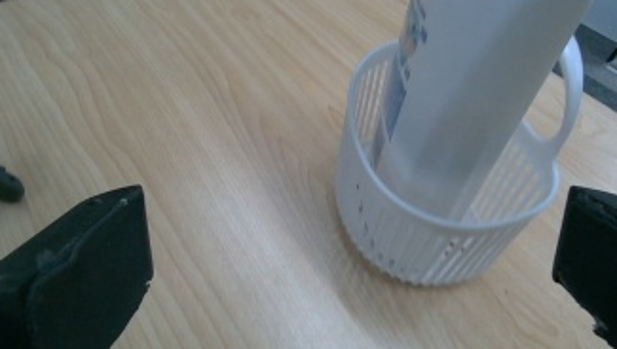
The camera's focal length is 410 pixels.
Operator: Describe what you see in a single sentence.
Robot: A white plastic basket with slatted sides and a handle stands on a light wood-grain surface with a white bottle-like container leaning inside it, and dark gripper fingers show at the left and right edges.
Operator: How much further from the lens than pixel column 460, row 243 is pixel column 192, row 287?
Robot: 5.9 centimetres.
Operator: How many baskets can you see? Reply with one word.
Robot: One
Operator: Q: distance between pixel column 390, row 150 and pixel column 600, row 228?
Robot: 14.2 centimetres.
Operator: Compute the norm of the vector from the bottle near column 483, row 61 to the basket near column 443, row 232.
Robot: 7.9 centimetres.
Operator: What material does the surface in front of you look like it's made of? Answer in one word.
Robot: Wood
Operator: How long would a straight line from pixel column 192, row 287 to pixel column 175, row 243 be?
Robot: 3.4 centimetres.
